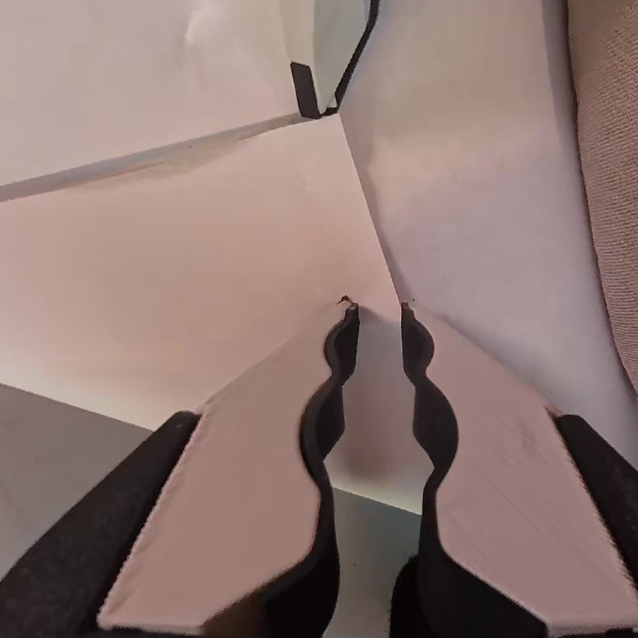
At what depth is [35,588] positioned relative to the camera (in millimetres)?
69

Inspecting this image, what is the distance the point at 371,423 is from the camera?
0.160 m

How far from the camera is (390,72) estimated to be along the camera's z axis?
0.152 m

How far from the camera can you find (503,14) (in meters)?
0.158

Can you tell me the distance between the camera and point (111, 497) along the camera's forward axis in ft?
0.268

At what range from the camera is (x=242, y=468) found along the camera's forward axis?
85 millimetres

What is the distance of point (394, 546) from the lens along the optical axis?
0.165 meters

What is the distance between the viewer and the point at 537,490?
7.6 centimetres
